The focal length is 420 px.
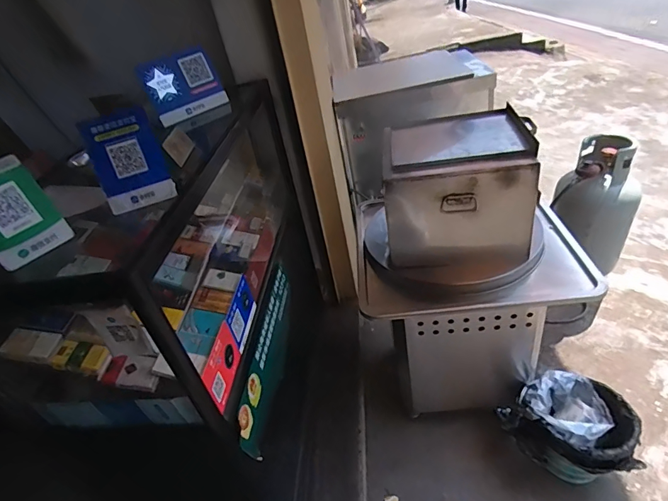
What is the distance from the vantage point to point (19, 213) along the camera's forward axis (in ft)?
2.18

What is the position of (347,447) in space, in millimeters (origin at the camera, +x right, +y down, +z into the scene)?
(41, 640, 1358)

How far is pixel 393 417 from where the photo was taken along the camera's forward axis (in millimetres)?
1599

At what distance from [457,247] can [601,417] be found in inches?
29.98

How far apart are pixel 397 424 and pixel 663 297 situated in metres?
1.40

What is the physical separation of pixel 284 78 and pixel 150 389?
1039mm

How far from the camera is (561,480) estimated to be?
1398 mm

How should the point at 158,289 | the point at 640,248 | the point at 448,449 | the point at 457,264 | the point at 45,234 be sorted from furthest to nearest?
the point at 640,248
the point at 448,449
the point at 457,264
the point at 158,289
the point at 45,234

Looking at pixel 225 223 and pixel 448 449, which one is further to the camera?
pixel 448 449

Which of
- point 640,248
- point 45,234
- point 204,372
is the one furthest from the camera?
point 640,248

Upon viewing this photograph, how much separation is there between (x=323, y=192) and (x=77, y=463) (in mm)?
1362

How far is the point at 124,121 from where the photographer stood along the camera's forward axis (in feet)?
2.41

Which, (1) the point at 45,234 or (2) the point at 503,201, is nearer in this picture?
(1) the point at 45,234

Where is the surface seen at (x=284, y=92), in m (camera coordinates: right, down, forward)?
(-0.165, -0.525, 1.371)

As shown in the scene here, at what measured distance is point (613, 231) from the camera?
74.26 inches

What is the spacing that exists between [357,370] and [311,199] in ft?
2.49

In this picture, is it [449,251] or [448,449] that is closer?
[449,251]

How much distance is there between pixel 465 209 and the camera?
3.506 ft

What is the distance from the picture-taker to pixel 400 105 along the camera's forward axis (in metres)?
1.91

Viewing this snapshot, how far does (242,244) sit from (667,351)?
174.3cm

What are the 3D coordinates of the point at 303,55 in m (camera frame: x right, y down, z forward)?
(-0.099, -0.628, 1.333)

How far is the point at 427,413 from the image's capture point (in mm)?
1574

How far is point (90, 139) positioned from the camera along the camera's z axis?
0.72m
